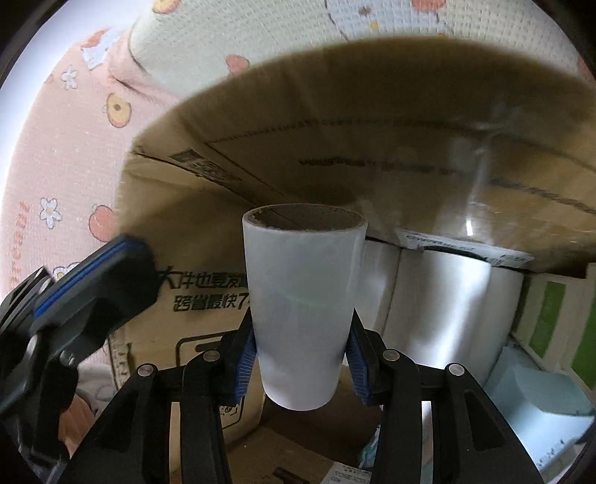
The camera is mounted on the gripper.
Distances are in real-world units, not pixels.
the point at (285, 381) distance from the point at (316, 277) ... 5.7 cm
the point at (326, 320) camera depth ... 8.3 cm
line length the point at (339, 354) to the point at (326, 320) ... 2.7 cm
